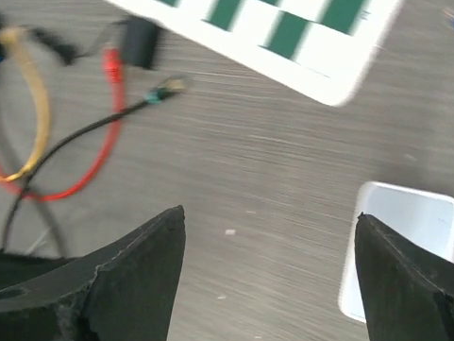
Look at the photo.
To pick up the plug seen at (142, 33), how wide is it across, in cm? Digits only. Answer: 4
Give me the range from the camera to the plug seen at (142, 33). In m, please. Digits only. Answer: 0.40
